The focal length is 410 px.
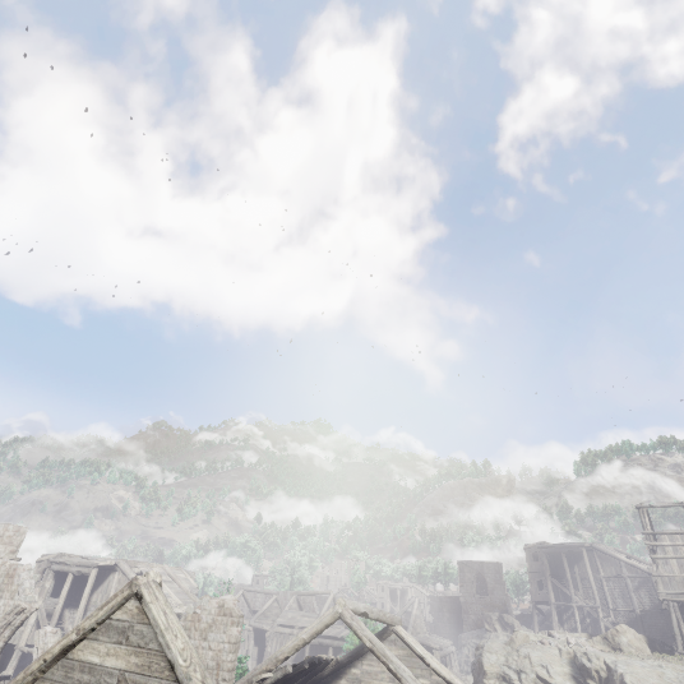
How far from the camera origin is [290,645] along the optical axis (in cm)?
1509

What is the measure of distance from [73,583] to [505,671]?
32.3m

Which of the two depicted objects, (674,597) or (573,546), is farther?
(573,546)

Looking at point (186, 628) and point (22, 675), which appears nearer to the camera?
point (22, 675)

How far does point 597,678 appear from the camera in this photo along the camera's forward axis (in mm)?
21232

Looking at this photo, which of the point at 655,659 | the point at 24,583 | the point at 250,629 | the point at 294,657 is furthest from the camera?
the point at 250,629

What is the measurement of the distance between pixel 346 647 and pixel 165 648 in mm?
26897

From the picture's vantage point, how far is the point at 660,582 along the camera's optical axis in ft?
88.7

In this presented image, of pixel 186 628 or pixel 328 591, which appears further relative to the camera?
pixel 328 591

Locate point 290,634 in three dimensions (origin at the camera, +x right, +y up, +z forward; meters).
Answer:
(-5.27, -28.92, 41.02)

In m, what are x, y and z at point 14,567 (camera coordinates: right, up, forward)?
(-17.23, -11.81, 21.16)

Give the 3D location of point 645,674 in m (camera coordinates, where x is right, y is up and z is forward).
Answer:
(14.15, -15.60, 20.14)

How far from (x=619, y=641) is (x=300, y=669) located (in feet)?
70.6

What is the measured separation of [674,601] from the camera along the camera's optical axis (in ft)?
86.0

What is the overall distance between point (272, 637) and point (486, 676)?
2522 cm

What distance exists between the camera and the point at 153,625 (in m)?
7.59

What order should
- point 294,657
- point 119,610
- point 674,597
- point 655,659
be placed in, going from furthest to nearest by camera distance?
point 294,657 > point 674,597 > point 655,659 > point 119,610

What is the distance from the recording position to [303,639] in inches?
591

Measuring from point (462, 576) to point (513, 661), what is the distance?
40.7 m

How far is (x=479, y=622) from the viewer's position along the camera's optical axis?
5747cm

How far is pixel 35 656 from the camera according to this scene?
60.1ft

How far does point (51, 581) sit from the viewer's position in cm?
3142

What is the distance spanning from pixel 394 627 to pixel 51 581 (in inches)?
1134
